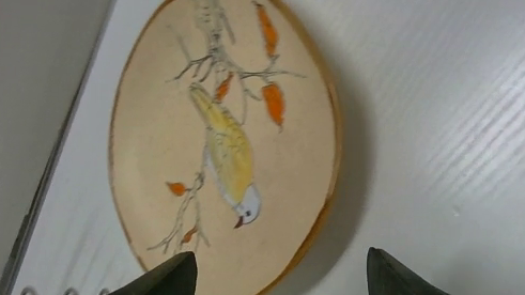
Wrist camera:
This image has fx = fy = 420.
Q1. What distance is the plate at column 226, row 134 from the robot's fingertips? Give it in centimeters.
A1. Estimated at 13.3 cm.

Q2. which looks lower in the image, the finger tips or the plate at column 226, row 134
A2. In the image, the finger tips appear lower than the plate at column 226, row 134.

